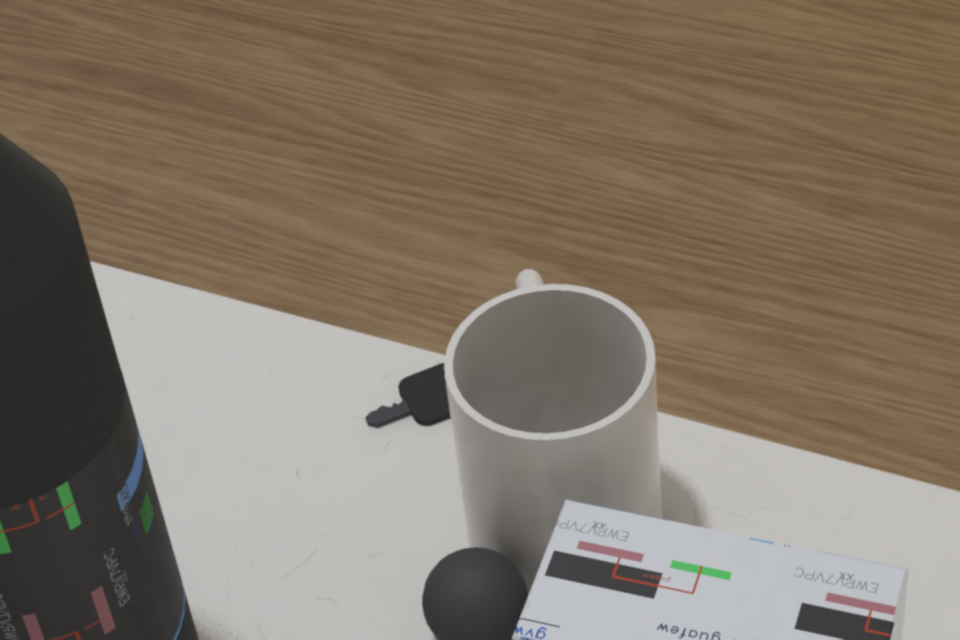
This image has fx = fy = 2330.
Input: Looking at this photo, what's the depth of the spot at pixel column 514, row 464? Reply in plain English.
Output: The camera is separated from the spot at pixel column 514, row 464 by 83 cm.
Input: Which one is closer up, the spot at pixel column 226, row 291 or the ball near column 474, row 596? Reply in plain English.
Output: Checking the spot at pixel column 226, row 291 against the ball near column 474, row 596, the one with less depth is the ball near column 474, row 596.
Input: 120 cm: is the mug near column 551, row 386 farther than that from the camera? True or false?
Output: False.
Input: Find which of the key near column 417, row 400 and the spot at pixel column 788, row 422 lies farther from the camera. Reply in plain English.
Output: Of the key near column 417, row 400 and the spot at pixel column 788, row 422, the more remote from the camera is the spot at pixel column 788, row 422.
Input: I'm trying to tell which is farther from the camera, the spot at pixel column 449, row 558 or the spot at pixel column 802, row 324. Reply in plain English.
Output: Seen from the camera, of the spot at pixel column 449, row 558 and the spot at pixel column 802, row 324 the further one is the spot at pixel column 802, row 324.
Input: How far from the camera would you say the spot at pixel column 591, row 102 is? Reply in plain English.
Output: Looking through the camera, the spot at pixel column 591, row 102 is about 239 cm away.
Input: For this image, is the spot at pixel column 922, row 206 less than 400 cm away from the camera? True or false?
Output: True.
